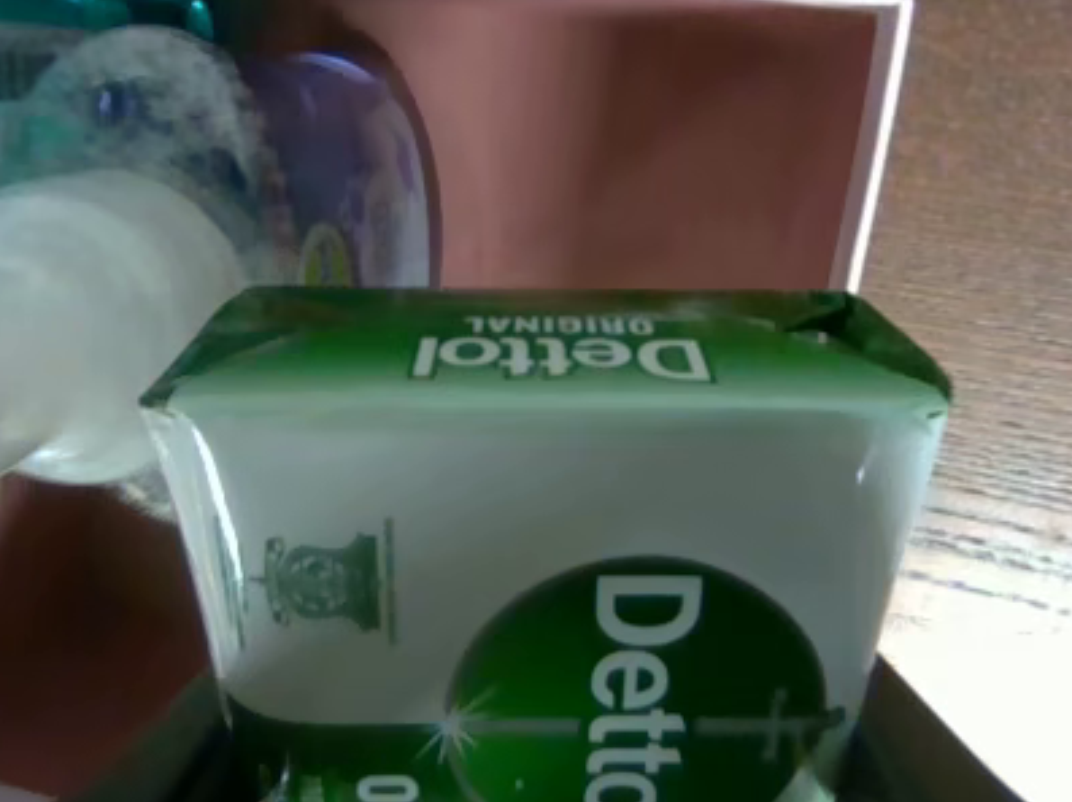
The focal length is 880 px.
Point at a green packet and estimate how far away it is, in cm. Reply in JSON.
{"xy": [549, 503], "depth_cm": 6.0}
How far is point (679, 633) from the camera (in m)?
0.063
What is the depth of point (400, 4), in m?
0.216
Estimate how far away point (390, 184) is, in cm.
19.0
